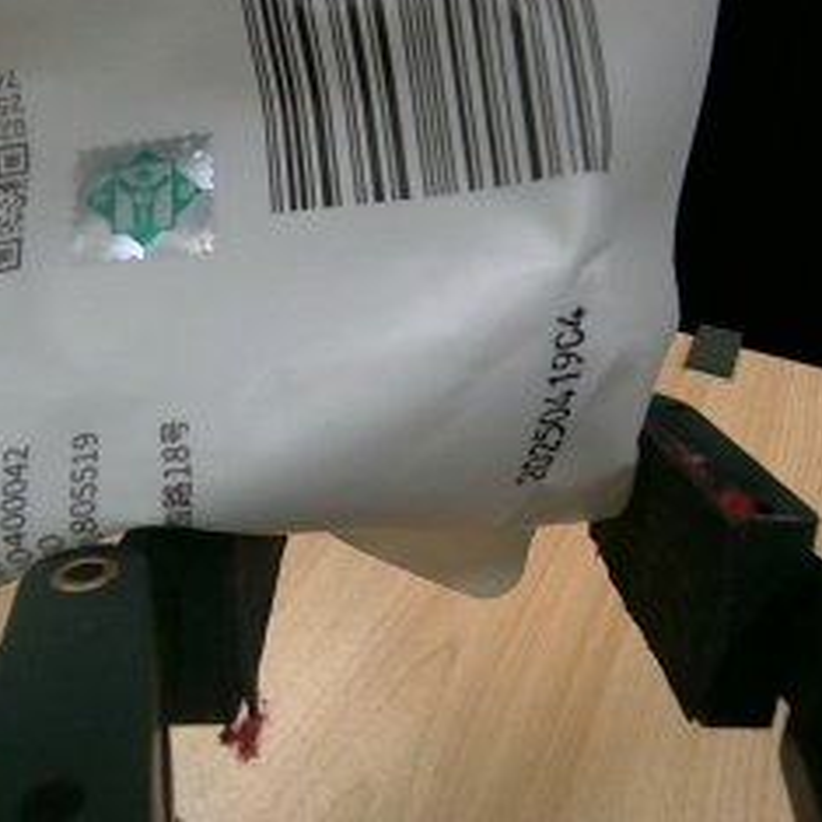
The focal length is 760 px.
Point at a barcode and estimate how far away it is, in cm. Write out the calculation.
Location: (431, 78)
Opposite edges: (262, 97), (603, 64)
Size in the image = sqrt((603 - 262)**2 + (97 - 64)**2) = 343 px
Actual size ~ 2.9 cm
Distance from the camera = focal length * actual size / size in the image = 760 * 2.9 / 343 = 6.4 cm
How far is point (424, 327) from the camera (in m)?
0.06
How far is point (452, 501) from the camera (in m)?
0.07
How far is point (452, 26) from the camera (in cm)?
6.3
